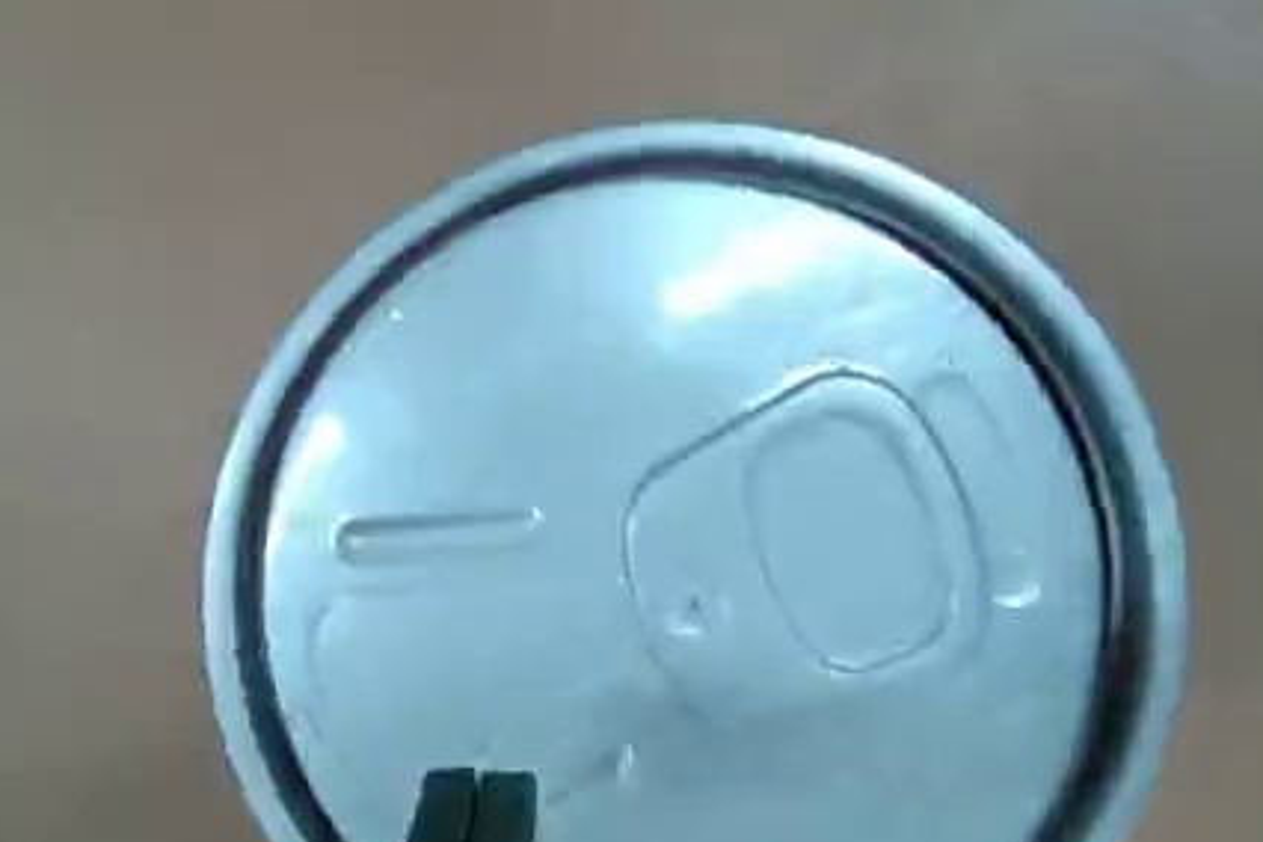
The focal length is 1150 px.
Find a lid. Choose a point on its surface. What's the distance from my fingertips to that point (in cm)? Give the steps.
Where the fingertips would meet: pixel (486, 819), depth ≈ 15.6 cm
Lid: pixel (695, 478), depth ≈ 19.0 cm
Forward = object depth − fingertip depth = 19.0 − 15.6 = 3.4 cm
Right of the fingertips ≈ 3.3 cm
Down from the fingertips ≈ -4.4 cm
Total distance = √(forward² + right² + down²) = √(3.4² + 3.3² + (-4.4)²) = 6.5 cm
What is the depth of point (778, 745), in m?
0.189
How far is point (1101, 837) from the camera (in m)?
0.187
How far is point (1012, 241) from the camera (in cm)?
18.8
